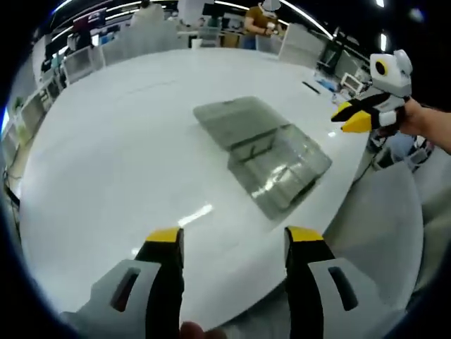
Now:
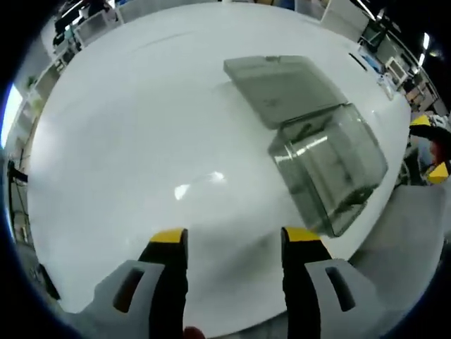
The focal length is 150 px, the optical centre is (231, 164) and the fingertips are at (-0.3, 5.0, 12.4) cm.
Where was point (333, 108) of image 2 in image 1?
[274, 130]
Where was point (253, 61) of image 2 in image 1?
[214, 106]
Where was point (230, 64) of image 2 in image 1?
[197, 111]
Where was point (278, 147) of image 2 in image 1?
[233, 164]
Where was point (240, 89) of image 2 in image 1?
[205, 128]
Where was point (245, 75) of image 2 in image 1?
[209, 117]
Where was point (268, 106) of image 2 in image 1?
[225, 136]
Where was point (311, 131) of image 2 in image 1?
[260, 150]
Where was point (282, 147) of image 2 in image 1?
[236, 164]
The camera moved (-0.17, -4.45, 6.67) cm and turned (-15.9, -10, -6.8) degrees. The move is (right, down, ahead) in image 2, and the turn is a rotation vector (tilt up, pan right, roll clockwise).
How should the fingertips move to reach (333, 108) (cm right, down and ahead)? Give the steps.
In image 1: (274, 130)
Lens distortion: too large to triangulate
Estimated depth ~ 15.0 cm
Right of the camera ~ 13.1 cm
Down from the camera ~ -7.2 cm
Offset = (right, down, depth) - fingertips = (13.1, -7.2, 15.0) - (-0.3, 5.0, 12.4) = (13.4, -12.2, 2.6) cm
Is that point where the fingertips would close? no
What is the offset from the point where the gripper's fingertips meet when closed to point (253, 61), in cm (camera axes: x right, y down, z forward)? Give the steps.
In image 1: (214, 106)
Lens distortion: too large to triangulate
Estimated depth ~ 17.5 cm
Right of the camera ~ 3.1 cm
Down from the camera ~ -14.5 cm
Offset = (right, down, depth) - fingertips = (3.1, -14.5, 17.5) - (-0.3, 5.0, 12.4) = (3.4, -19.5, 5.1) cm
Is that point where the fingertips would close? no
